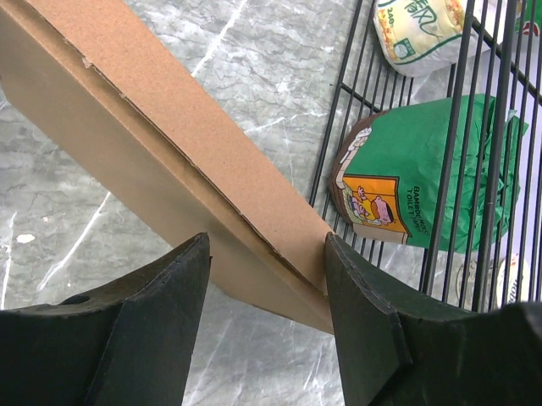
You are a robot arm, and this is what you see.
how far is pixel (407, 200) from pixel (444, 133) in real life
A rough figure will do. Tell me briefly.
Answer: Around 5 cm.
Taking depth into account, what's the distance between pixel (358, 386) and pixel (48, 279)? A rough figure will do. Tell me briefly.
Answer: Somewhere around 20 cm.
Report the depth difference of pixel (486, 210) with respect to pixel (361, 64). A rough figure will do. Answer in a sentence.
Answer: I'd say -19 cm.
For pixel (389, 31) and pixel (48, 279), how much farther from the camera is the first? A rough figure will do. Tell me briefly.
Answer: About 14 cm further away.
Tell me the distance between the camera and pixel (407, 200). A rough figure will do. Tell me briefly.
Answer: Estimated at 24 cm.
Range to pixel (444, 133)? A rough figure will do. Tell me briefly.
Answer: 22 cm.
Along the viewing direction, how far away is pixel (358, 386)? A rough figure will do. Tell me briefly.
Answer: 9 cm.
